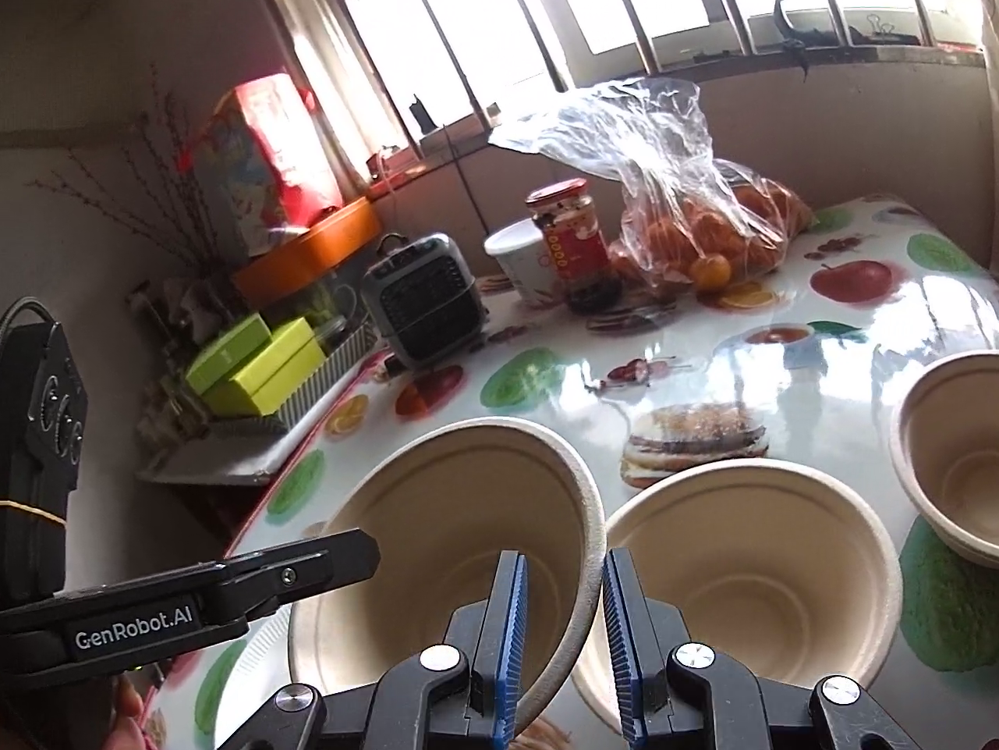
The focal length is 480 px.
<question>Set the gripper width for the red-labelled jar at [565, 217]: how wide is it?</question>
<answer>About 0.056m.</answer>
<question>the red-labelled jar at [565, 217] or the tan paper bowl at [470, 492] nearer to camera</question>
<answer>The tan paper bowl.</answer>
